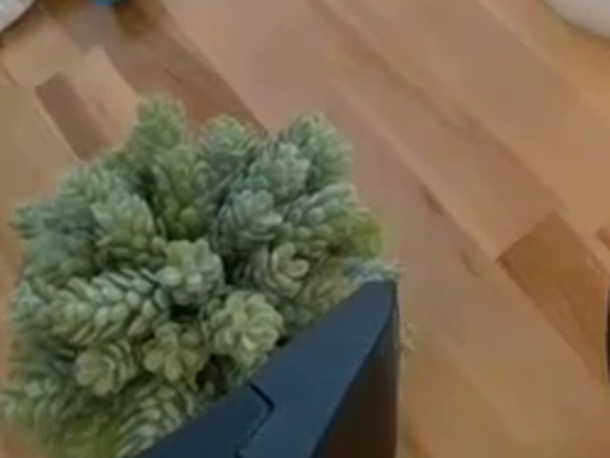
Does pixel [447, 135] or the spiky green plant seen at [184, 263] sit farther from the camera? pixel [447, 135]
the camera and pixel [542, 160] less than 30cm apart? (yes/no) no
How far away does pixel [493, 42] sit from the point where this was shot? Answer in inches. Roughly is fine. 16in
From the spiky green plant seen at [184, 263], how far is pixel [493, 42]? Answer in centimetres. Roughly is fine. 23cm
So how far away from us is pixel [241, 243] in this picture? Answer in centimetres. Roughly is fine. 27cm
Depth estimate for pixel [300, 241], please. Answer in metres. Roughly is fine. 0.27m
